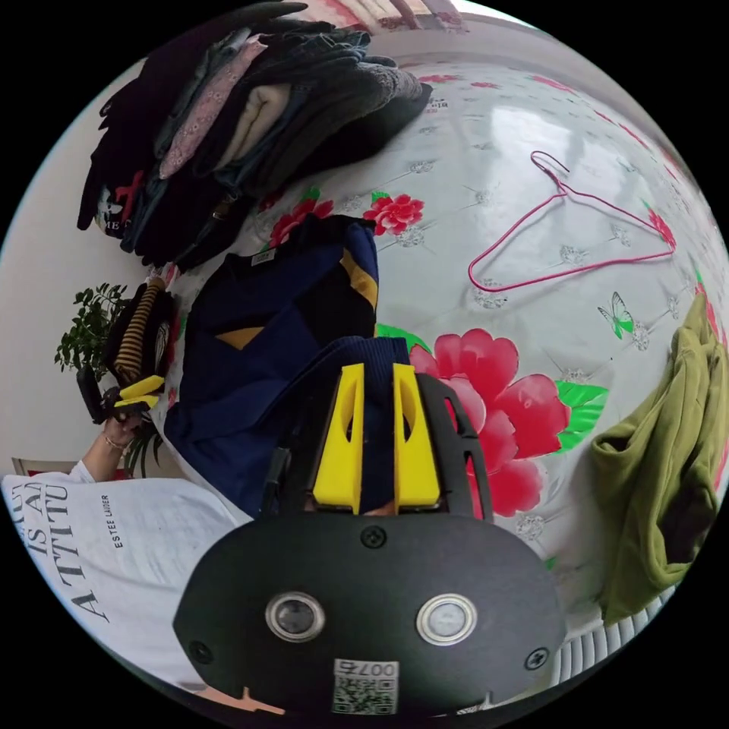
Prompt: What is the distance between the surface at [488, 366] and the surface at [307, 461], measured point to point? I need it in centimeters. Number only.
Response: 16.5

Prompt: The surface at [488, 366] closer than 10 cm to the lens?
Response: no

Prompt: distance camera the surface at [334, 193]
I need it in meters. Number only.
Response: 0.264

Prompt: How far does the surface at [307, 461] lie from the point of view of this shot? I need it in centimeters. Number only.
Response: 6.9

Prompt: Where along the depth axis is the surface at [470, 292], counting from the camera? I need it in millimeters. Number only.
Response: 180

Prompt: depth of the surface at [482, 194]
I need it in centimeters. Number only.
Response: 17.8

